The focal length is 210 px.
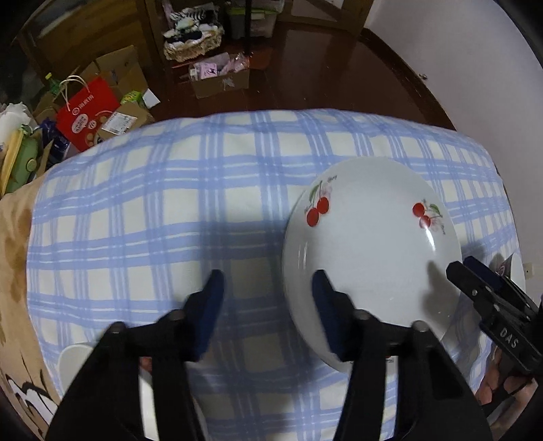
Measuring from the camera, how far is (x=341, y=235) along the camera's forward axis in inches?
6.45

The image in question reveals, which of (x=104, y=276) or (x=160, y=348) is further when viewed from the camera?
(x=104, y=276)

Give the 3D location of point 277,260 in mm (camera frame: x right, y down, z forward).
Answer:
(6, 30, 154)

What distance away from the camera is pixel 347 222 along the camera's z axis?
16.7 centimetres

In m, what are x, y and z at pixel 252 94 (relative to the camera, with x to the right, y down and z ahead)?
(-0.070, -0.528, 0.762)

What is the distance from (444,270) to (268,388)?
0.207m

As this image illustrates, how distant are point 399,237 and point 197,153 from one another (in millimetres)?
200

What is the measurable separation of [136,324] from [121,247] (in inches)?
2.65

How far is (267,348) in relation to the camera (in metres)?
0.132

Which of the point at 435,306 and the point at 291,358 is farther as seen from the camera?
the point at 435,306

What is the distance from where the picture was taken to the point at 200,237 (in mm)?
146

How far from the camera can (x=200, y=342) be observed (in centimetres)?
7.3

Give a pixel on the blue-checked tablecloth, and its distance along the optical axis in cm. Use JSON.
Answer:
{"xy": [170, 204], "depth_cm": 15.1}

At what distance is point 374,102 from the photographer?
2.839 ft

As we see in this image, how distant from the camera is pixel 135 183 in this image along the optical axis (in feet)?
0.514

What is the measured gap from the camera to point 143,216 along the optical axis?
15.0 cm

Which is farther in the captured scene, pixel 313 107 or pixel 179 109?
pixel 313 107

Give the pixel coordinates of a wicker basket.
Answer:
[193,44]

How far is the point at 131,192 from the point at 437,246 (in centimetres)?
30.3

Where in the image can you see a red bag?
(85,115)
